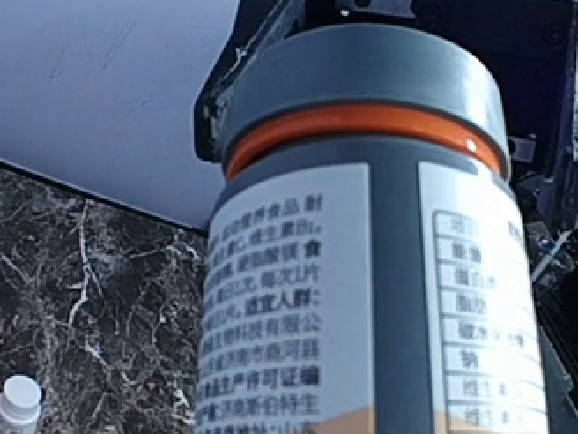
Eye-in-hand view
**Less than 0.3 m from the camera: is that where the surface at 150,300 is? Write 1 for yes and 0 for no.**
0

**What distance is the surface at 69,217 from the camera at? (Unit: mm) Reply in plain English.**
The surface at 69,217 is at a depth of 657 mm.

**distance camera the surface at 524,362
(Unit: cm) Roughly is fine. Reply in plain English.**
The camera sees the surface at 524,362 at a depth of 7 cm.

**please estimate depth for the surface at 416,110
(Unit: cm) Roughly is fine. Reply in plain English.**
From where the picture was taken, the surface at 416,110 is about 8 cm away.

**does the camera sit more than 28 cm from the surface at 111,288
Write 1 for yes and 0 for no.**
1

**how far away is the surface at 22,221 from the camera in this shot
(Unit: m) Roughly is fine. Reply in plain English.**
The distance between the lens and the surface at 22,221 is 0.61 m.

